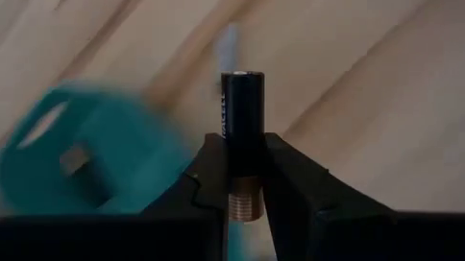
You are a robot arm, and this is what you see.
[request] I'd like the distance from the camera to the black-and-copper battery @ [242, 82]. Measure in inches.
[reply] 3.7 in
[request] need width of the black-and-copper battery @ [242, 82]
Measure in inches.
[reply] 0.4 in
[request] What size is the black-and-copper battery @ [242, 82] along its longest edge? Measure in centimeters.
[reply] 4.7 cm
